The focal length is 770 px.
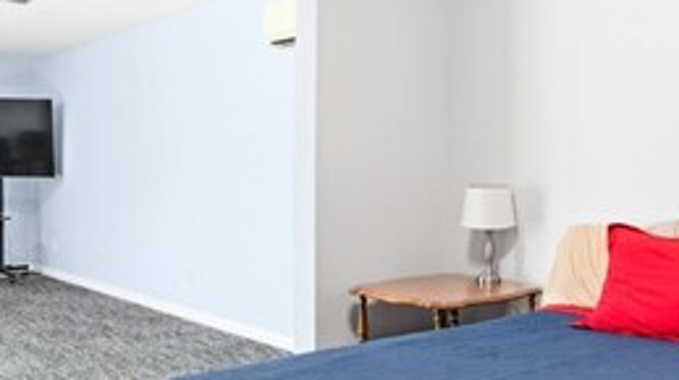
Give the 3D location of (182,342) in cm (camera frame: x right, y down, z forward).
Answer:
(-104, 106, 575)

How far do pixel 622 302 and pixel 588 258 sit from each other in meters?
0.56

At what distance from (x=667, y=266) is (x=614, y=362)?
21.6 inches

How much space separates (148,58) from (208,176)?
1.55 meters

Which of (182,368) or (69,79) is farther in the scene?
(69,79)

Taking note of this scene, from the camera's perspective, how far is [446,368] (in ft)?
7.33

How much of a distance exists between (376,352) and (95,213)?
6427 millimetres

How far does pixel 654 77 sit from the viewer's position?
10.4ft

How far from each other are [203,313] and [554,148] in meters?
3.68

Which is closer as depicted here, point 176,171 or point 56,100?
point 176,171

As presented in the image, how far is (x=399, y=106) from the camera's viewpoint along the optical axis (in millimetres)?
4109

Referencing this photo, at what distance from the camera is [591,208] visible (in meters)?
3.46

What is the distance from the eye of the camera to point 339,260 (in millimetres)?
3925

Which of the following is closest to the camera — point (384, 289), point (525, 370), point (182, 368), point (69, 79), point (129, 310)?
point (525, 370)

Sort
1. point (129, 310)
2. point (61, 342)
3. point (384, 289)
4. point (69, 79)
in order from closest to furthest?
point (384, 289)
point (61, 342)
point (129, 310)
point (69, 79)

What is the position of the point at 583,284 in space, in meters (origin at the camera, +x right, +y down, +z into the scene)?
(1.04, 0.41, 3.15)

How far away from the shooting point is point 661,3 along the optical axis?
3.13 meters

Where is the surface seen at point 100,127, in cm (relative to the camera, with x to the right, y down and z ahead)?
(-226, -63, 829)

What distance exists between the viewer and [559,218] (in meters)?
3.62

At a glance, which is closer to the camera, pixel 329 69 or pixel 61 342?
pixel 329 69

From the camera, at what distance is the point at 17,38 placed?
8.46 meters

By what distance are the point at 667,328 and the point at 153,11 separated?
5395 mm

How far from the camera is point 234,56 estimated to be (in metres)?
6.10
